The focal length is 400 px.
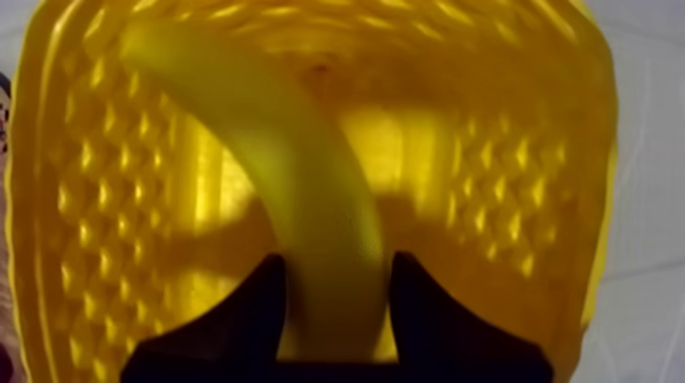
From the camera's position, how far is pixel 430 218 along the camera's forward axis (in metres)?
0.20

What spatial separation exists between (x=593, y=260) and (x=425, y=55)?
118 mm

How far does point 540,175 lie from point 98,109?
0.17 meters

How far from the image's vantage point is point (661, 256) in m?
0.23

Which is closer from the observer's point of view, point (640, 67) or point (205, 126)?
point (205, 126)

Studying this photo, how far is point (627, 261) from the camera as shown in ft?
0.75

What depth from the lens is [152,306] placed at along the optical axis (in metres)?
0.16

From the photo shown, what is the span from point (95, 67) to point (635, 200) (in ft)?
1.03

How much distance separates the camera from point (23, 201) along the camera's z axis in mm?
88

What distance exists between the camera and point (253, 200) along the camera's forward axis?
19.0 cm

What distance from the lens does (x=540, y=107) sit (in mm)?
140

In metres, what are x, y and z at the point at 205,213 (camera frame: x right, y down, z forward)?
(-0.074, 0.010, 0.188)

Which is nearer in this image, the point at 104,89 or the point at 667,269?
the point at 104,89

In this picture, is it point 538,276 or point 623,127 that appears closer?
point 538,276

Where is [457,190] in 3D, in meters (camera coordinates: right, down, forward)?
(0.050, -0.001, 0.189)

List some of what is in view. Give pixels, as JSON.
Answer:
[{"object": "banana", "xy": [296, 163]}]

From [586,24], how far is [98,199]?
0.18 metres

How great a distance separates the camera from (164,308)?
0.567 ft
